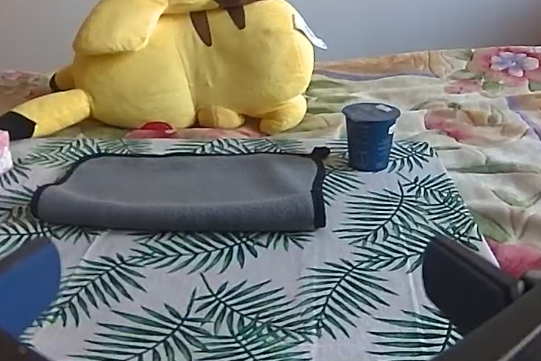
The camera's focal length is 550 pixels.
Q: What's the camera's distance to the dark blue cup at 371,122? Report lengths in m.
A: approximately 0.573 m
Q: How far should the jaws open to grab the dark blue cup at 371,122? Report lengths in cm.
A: approximately 4.9 cm
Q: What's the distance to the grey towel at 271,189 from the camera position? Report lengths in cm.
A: approximately 52.8 cm
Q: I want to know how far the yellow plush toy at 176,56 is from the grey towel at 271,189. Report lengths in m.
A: approximately 0.323 m
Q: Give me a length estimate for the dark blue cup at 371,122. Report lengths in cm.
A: approximately 7.5 cm
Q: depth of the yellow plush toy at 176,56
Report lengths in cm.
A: approximately 78.4 cm
